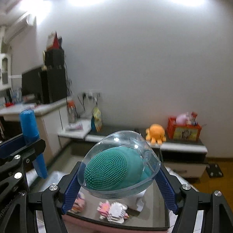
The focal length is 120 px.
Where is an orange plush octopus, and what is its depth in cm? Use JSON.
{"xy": [155, 134], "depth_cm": 98.6}
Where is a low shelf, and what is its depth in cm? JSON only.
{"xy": [183, 145], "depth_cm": 95.8}
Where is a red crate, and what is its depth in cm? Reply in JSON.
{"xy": [183, 128], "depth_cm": 99.7}
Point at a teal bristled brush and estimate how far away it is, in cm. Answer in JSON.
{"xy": [107, 169], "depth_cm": 8.6}
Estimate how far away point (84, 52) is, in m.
1.035
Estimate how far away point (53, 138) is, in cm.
103.0
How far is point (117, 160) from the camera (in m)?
0.088
